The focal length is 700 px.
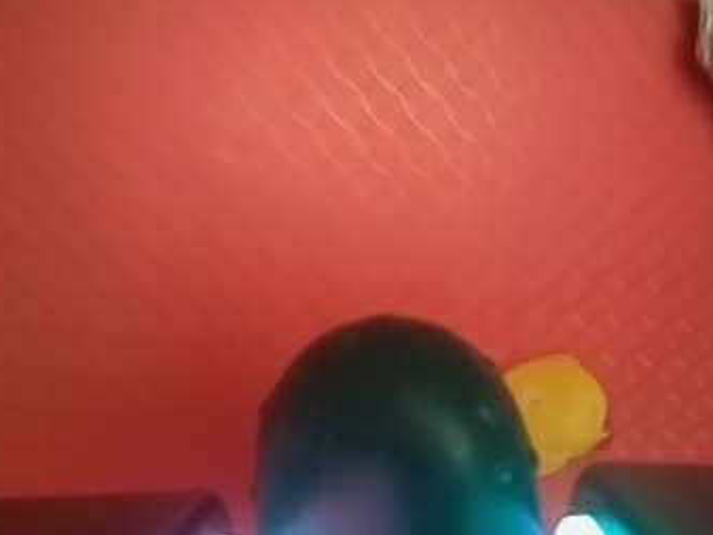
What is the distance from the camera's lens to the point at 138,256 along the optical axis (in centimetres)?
19.7

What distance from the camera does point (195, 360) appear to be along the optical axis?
0.659ft

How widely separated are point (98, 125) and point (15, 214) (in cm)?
3.4

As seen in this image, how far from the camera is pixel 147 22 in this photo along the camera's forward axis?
0.620 feet

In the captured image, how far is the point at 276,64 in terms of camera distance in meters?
0.19

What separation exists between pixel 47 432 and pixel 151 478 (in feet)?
0.11

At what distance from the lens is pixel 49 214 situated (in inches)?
7.63

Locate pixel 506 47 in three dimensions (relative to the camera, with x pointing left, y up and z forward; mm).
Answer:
(-42, 62, 194)

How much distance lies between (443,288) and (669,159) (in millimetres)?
76

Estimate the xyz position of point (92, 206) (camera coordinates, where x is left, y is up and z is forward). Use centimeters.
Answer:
(7.3, 1.7, 19.4)

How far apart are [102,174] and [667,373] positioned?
0.573 ft

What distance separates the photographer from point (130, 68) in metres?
0.19

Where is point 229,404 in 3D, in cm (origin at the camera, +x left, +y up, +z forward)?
(3.7, -4.0, 20.3)

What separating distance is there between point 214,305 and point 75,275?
0.04 meters

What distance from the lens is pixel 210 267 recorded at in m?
0.20

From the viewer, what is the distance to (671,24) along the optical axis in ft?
0.64

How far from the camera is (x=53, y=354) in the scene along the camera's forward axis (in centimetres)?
19.8

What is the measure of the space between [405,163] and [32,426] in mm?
131
